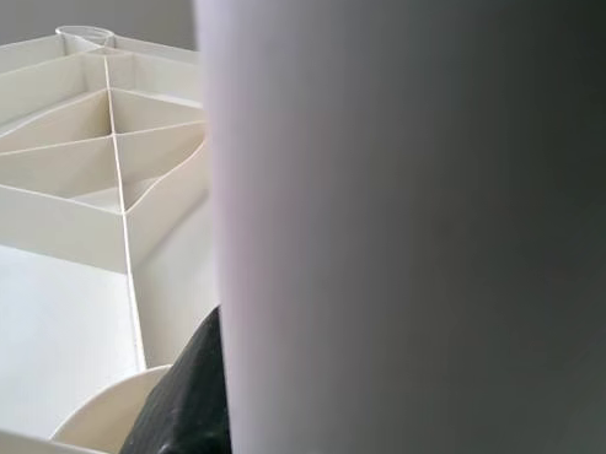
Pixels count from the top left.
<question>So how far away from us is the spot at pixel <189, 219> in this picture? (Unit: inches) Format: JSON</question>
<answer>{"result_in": 11.5}</answer>
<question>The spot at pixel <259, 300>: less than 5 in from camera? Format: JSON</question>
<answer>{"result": true}</answer>
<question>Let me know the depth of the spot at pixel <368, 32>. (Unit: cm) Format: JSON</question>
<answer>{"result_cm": 4.7}</answer>
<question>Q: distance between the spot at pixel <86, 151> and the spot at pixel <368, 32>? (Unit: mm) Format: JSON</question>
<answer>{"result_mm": 303}</answer>
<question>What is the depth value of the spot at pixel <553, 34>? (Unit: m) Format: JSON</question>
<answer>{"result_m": 0.043}</answer>
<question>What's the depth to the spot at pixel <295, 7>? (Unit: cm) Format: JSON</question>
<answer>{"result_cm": 4.7}</answer>
